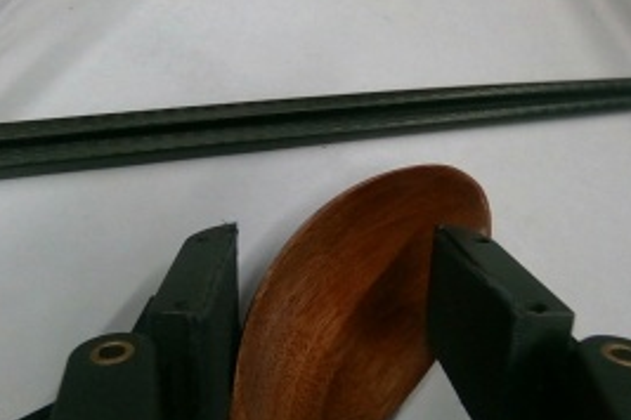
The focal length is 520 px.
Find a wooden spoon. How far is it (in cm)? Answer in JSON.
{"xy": [334, 357], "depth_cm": 9.4}
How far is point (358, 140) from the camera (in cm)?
13.6
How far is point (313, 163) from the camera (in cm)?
13.2
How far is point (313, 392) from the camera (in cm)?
9.1
